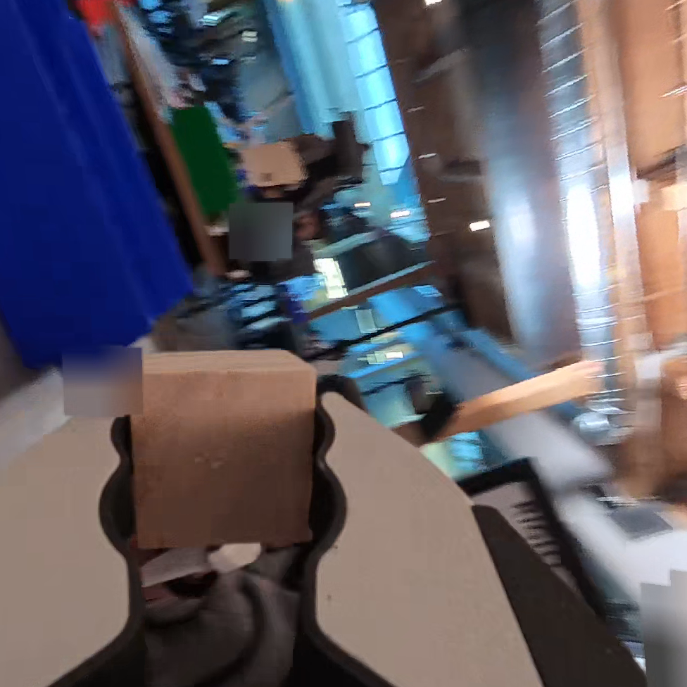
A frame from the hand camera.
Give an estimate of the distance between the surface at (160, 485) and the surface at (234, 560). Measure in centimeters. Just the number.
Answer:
10.2
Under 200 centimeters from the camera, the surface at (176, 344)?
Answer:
No
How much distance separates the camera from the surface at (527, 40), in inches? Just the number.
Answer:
166.3
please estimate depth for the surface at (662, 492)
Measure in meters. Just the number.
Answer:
4.928
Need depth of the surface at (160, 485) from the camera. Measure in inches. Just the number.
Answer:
4.3
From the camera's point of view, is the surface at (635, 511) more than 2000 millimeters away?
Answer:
Yes
